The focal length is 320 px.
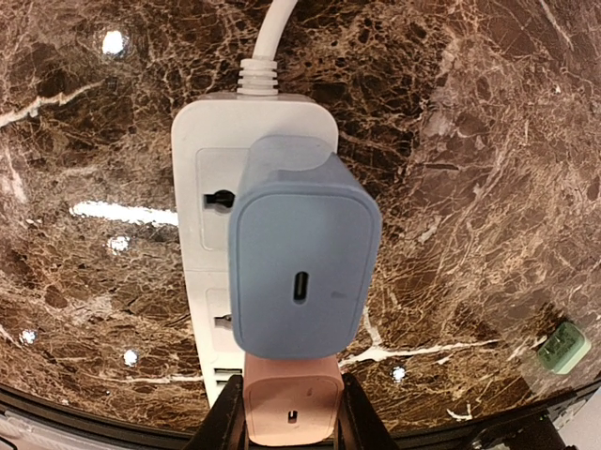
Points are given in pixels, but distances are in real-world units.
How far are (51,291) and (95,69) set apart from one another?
0.396ft

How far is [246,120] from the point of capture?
0.279 feet

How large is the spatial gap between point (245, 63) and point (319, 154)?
46 mm

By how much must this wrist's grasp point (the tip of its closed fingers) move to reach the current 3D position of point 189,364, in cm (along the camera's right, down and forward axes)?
(-6.0, 2.9, 7.7)

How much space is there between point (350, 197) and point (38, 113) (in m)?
0.14

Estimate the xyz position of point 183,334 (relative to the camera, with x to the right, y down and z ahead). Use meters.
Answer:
(-0.058, 0.058, 0.159)

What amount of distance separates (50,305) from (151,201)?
0.331 ft

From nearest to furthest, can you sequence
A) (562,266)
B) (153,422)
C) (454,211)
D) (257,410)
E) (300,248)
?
(300,248)
(257,410)
(454,211)
(562,266)
(153,422)

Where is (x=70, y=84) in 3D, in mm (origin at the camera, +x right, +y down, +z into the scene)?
(-88, -57, 99)

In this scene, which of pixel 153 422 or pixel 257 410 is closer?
pixel 257 410

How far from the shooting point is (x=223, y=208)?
9.6 cm

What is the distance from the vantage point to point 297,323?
0.06 meters

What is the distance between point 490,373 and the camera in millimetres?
210

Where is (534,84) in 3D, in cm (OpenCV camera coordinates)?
(11.5, -6.7, 11.2)

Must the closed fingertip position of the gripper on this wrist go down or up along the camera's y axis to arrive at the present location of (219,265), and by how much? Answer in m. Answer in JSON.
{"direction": "up", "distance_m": 0.039}

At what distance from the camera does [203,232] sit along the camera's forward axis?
3.92 inches

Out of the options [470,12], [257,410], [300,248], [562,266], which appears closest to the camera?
[300,248]

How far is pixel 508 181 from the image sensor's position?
134mm

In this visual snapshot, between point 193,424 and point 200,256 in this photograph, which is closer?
point 200,256

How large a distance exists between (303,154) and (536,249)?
172 mm

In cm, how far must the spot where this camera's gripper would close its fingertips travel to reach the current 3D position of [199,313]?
4.5

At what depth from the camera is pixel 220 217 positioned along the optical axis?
0.320 feet

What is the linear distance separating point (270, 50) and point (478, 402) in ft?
1.03

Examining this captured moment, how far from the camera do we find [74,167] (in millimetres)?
115

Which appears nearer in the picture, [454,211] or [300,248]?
[300,248]

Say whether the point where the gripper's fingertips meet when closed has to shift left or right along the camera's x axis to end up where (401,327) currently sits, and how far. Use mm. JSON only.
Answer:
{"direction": "right", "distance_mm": 62}

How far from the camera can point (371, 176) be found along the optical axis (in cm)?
12.8
